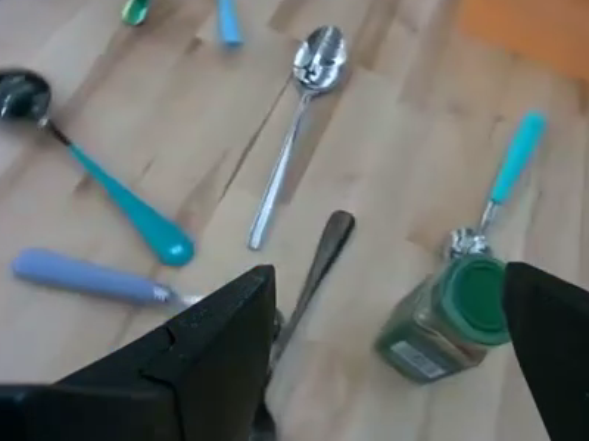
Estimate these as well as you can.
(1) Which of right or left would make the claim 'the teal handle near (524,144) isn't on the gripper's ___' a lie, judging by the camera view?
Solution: right
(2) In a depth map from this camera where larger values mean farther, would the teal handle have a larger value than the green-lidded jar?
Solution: yes
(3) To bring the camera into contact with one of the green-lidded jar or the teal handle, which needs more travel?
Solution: the teal handle
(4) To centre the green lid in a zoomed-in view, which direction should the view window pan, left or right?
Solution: right
